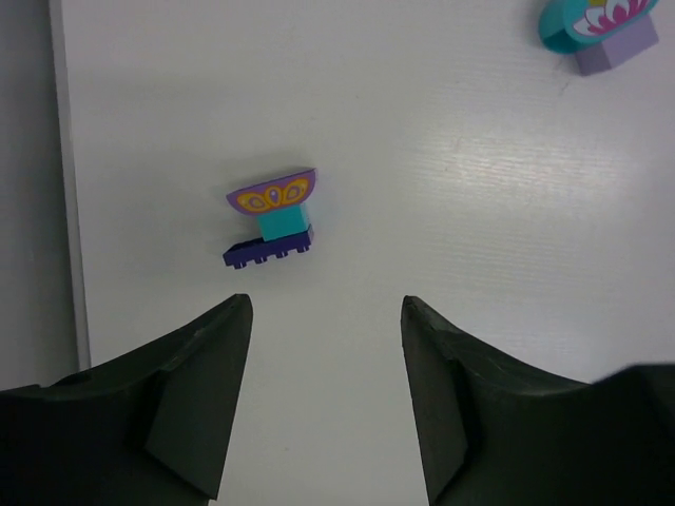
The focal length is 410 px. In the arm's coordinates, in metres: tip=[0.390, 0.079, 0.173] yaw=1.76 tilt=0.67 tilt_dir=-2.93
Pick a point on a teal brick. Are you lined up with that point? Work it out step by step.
Teal brick: pixel (285, 221)
Going straight down, the gripper lands at: (337, 231)
Offset right in the picture: about -0.034 m
Offset up in the picture: about 0.012 m
Picture right, in the arm's axes = (cos(yaw), sin(yaw)) = (cos(1.76), sin(1.76)) = (-0.188, 0.982)
Picture up, in the arm's axes = (-sin(yaw), cos(yaw)) = (-0.982, -0.188)
Move = offset right * picture right + offset up * picture up = -0.034 * (-0.188, 0.982) + 0.012 * (-0.982, -0.188) = (-0.005, -0.036) m
Goal = tip + move = (0.390, 0.079) + (-0.005, -0.036) = (0.385, 0.043) m
Length of the move = sqrt((-0.005)^2 + (-0.036)^2) = 0.036 m
Lined up (within 0.02 m)? 0.036 >= 0.02, so no
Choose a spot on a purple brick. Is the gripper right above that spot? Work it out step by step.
Purple brick: pixel (603, 57)
Going straight down, the gripper lands at: (337, 231)
Offset right in the picture: about 0.170 m
Offset up in the picture: about 0.115 m
Picture right, in the arm's axes = (cos(yaw), sin(yaw)) = (cos(1.76), sin(1.76)) = (-0.188, 0.982)
Picture up, in the arm's axes = (-sin(yaw), cos(yaw)) = (-0.982, -0.188)
Move = offset right * picture right + offset up * picture up = 0.170 * (-0.188, 0.982) + 0.115 * (-0.982, -0.188) = (-0.145, 0.145) m
Goal = tip + move = (0.390, 0.079) + (-0.145, 0.145) = (0.245, 0.224) m
Length of the move = sqrt((-0.145)^2 + 0.145^2) = 0.205 m
Lined up (within 0.02 m)? 0.205 >= 0.02, so no
